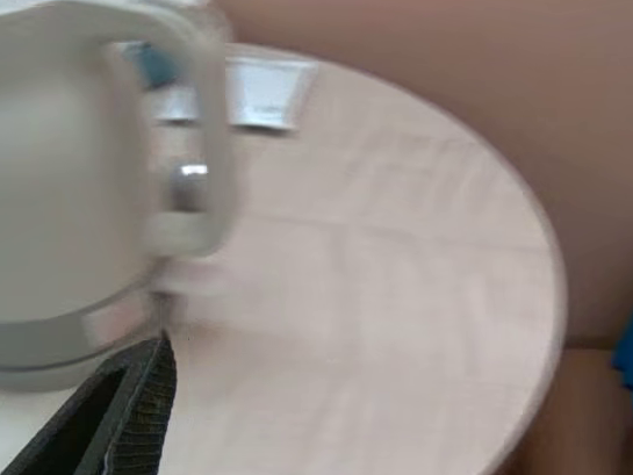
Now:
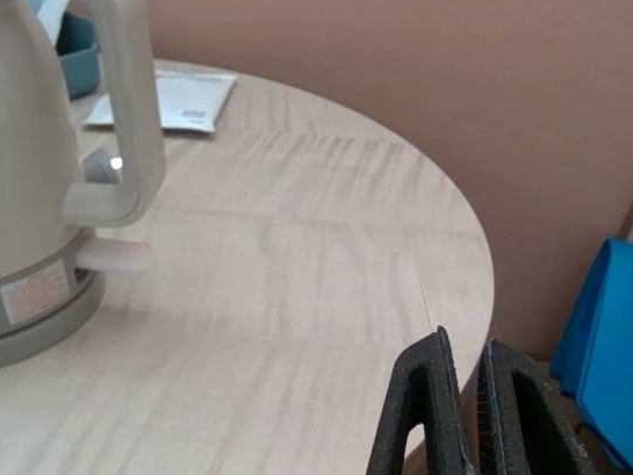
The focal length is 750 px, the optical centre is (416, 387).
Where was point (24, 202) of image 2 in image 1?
[111, 239]
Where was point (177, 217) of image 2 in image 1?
[251, 225]
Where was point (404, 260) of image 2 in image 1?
[472, 278]
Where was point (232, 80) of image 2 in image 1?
[309, 69]
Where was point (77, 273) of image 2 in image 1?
[154, 295]
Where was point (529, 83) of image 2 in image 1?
[610, 72]
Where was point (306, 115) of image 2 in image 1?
[380, 111]
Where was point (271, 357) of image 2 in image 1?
[338, 382]
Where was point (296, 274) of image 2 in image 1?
[365, 291]
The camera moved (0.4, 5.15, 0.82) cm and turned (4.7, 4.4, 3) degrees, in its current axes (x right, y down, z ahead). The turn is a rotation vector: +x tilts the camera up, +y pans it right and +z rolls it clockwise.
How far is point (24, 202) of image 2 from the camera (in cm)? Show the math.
Same point in image 1: (111, 239)
Lens distortion: small
Without the rotation = (111, 239) rotated by (-4.7, -4.4, -3) degrees = (40, 316)
Parallax in y = 316 - 202 = 114 px
Pixels from centre = 316 - 387 = -71 px
Depth = (focal length × move down - pixels from centre × move ahead) / parallax = (750 × 5.15 - (-71) × 0.82) / 114 = (3862.5 - (-58.22)) / 114 = 3920.72 / 114 = 34.4 cm
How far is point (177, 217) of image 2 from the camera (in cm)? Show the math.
Same point in image 1: (251, 225)
Lens distortion: small
Without the rotation = (251, 225) rotated by (-4.7, -4.4, -3) degrees = (185, 296)
Parallax in y = 296 - 217 = 79 px
Pixels from centre = 296 - 387 = -91 px
Depth = (focal length × move down - pixels from centre × move ahead) / parallax = (750 × 5.15 - (-91) × 0.82) / 79 = (3862.5 - (-74.62)) / 79 = 3937.12 / 79 = 49.8 cm
